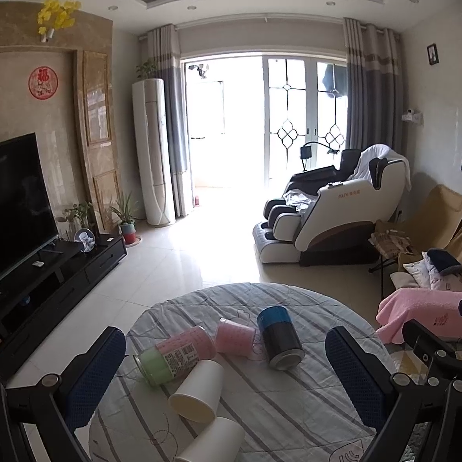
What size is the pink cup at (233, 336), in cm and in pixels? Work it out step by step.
Physical size ≈ 6.7 cm
Edge pixels: (215, 334), (253, 340)
Size in the image = √((253 − 215)² + (340 − 334)²) = 38 px
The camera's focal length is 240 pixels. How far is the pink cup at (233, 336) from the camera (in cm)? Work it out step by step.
Distance from the camera = focal length × physical size / size in the image = 240 × 6.7 / 38 = 42.3 cm
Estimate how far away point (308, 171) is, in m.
2.034
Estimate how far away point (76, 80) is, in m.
1.349
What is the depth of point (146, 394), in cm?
34.5
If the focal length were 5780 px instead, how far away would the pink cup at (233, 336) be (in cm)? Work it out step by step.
Distance from the camera = focal length × physical size / size in the image = 5780 × 6.7 / 38 = 1019.1 cm
